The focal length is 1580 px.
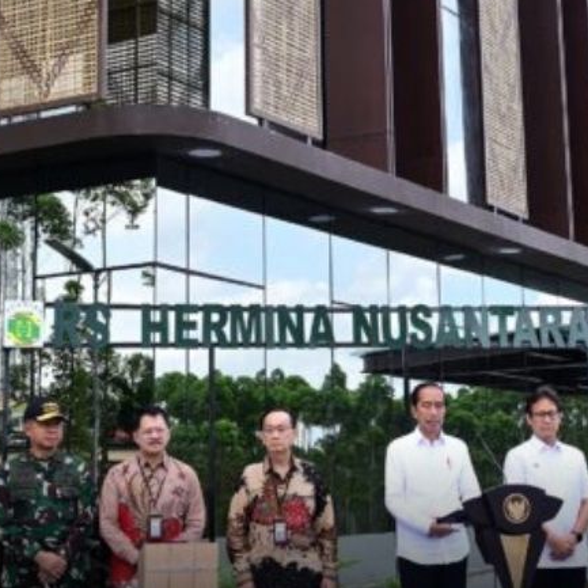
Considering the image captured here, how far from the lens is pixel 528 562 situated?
923cm

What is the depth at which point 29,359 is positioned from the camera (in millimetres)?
15183

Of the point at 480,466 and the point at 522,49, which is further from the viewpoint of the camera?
the point at 522,49

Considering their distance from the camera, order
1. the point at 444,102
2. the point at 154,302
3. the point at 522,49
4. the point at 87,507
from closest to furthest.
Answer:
the point at 87,507
the point at 154,302
the point at 444,102
the point at 522,49

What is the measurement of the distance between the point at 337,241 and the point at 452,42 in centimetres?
514

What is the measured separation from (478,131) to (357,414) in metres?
6.84

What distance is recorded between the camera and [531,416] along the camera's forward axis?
33.0ft

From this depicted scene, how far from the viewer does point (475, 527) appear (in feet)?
30.6

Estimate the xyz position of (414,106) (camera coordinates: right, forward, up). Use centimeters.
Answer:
(155, 2016, 239)

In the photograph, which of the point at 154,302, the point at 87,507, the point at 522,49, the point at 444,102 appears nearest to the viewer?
the point at 87,507

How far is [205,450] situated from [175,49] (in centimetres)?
404

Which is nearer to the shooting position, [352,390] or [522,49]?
[352,390]

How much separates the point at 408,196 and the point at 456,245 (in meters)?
3.05

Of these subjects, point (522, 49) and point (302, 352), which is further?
point (522, 49)

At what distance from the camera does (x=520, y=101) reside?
76.2ft

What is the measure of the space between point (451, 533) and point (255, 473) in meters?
1.29

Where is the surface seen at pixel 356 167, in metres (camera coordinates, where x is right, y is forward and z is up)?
(0.69, 17.52, 1.40)

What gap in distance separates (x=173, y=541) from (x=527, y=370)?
39.4 feet

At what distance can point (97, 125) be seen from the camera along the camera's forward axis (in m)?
14.7

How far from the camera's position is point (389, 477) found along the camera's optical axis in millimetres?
10028

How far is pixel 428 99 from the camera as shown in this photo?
20.0m

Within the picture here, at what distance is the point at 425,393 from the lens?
965 cm

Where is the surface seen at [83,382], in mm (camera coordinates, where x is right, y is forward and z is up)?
(-1965, 15079, -813)
